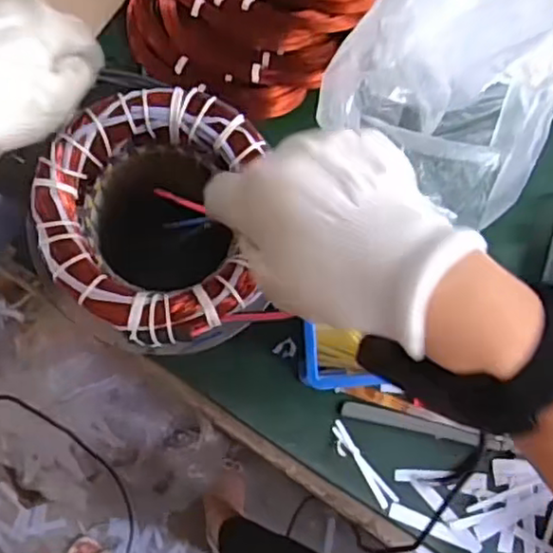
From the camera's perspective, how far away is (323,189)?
0.262 meters

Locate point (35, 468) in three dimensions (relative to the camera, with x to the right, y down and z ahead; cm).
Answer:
(-38.1, 30.4, 101.5)

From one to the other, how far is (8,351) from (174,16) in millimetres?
701

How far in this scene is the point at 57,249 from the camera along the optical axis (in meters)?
0.350

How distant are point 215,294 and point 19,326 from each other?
0.801 metres

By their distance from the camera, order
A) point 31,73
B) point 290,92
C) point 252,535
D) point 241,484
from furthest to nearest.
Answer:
1. point 241,484
2. point 252,535
3. point 290,92
4. point 31,73

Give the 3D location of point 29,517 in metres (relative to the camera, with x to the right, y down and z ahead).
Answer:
(-0.478, 0.467, 1.236)

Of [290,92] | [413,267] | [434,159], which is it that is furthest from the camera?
[290,92]

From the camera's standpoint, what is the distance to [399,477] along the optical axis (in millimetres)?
543

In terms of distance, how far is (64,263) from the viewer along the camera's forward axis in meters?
0.351

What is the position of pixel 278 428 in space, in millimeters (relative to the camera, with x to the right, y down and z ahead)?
(1, 123, 523)

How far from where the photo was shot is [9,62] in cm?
28.4

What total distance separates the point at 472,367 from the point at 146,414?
2.702 ft

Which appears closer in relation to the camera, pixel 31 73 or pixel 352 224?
pixel 352 224

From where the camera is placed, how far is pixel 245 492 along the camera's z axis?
125.3 centimetres

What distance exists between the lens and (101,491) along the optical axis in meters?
0.987

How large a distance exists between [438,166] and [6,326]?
0.792 metres

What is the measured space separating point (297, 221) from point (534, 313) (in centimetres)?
9.7

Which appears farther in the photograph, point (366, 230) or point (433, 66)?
point (433, 66)

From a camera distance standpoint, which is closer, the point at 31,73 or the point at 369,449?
the point at 31,73

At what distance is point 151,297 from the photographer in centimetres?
35.1

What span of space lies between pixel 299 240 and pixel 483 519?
1.299 ft

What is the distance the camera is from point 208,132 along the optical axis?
369 mm
